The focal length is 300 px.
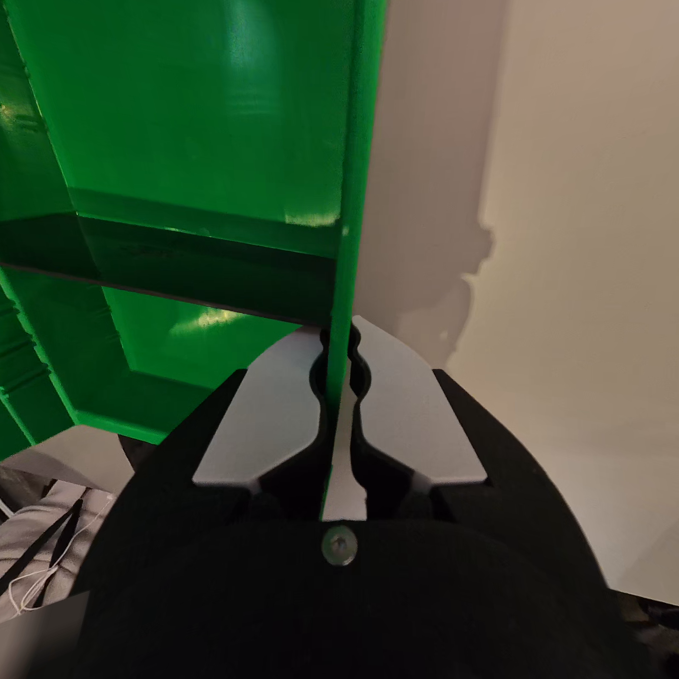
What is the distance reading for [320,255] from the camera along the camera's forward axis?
0.163m

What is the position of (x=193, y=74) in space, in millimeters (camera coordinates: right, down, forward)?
(-67, -122, 138)

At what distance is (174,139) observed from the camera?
15.3 cm

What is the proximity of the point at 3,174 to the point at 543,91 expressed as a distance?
0.252m

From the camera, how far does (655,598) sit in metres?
0.288

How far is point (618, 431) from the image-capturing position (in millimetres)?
187

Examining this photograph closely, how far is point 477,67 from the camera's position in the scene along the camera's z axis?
0.119m

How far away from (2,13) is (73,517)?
22.39 inches

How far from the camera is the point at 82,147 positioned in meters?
0.163

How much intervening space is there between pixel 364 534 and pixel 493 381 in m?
0.168

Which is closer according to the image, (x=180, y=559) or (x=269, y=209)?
(x=180, y=559)

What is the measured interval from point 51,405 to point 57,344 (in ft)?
0.137

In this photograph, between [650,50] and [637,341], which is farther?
[637,341]

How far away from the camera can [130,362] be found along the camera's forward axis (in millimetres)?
231

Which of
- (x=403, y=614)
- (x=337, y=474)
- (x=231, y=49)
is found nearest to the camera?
(x=403, y=614)

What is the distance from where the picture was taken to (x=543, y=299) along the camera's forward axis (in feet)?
0.517

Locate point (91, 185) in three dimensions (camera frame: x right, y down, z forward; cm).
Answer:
(-14.1, -8.8, 17.2)

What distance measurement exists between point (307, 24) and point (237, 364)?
0.603ft

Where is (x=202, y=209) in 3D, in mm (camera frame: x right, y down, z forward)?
(-76, -73, 167)

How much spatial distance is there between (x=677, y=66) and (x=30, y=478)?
3499mm

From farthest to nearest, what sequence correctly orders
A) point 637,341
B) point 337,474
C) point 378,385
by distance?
1. point 337,474
2. point 637,341
3. point 378,385

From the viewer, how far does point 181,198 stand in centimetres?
16.7
